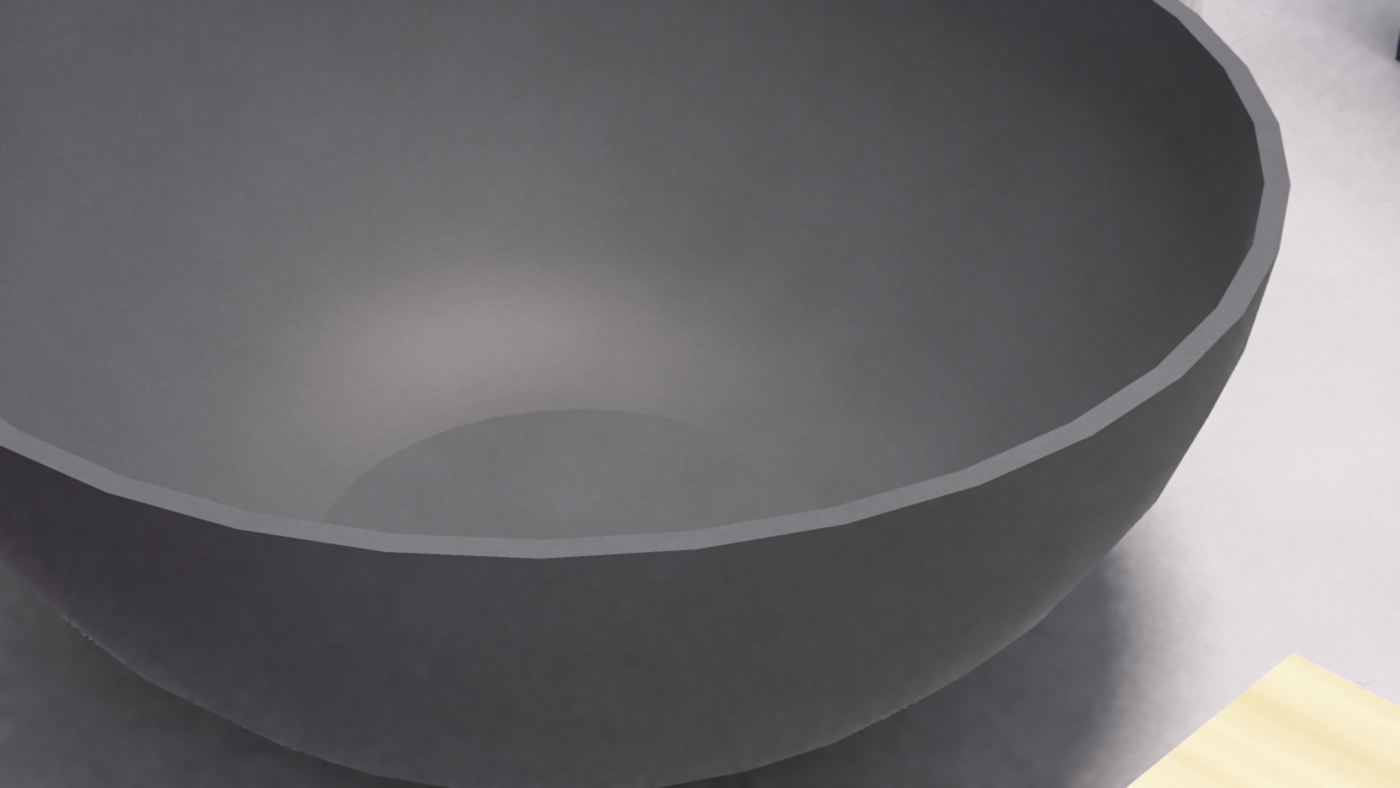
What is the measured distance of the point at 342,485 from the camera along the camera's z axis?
0.406 metres

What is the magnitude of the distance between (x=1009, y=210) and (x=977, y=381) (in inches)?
0.97

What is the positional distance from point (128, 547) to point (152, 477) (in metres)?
0.092

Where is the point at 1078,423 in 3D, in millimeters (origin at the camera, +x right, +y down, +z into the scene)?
(39, 3, 305)

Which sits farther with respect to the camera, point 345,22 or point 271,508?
point 345,22

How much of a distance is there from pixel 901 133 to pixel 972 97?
0.013 meters

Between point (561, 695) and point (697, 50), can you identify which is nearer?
point (561, 695)

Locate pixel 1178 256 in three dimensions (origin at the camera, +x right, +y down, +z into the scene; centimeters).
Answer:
(6.0, -1.7, 37.6)

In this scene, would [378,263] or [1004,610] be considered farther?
[378,263]

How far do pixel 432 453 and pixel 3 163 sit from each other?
7.0cm

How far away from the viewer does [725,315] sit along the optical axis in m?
0.429

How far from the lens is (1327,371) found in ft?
1.435

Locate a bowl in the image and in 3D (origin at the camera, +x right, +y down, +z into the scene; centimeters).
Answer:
(603, 353), at (-1.4, -0.6, 42.9)

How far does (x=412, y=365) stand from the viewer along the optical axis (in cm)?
42.5

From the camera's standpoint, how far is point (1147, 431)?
1.030 feet

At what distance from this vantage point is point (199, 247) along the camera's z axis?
415 mm

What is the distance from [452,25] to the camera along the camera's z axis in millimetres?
433

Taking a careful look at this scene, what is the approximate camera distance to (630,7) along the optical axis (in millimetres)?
434
